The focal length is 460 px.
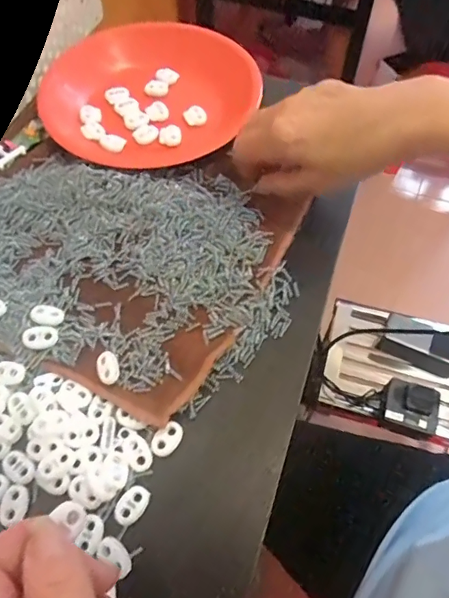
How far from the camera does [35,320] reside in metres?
0.320

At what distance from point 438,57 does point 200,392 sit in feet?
4.898

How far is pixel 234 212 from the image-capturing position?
0.374 meters

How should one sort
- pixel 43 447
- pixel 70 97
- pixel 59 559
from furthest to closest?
1. pixel 70 97
2. pixel 43 447
3. pixel 59 559

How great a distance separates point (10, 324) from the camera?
1.053 ft

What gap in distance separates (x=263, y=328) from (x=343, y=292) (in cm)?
77.6

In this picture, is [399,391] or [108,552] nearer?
[108,552]

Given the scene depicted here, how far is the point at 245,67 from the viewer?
0.437m

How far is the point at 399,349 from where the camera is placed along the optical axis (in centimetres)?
77.3

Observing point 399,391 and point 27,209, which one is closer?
point 27,209

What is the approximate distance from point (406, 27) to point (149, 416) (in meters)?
1.424

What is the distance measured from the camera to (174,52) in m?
0.473

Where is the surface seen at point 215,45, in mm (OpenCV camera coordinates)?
(-9, -254, 464)

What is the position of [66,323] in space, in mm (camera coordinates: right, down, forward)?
(-112, 17, 327)

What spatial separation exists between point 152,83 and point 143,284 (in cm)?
23.2

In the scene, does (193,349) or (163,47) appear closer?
(193,349)

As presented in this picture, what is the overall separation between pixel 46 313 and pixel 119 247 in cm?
7.5

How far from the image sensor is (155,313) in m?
0.333

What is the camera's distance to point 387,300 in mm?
1039

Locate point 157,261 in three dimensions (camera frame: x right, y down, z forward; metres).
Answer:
(-0.051, -0.028, 0.352)

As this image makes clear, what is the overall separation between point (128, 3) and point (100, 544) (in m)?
1.245

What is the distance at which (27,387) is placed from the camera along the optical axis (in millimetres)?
306

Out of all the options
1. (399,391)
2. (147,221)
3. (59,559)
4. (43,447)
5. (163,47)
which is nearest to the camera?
(59,559)
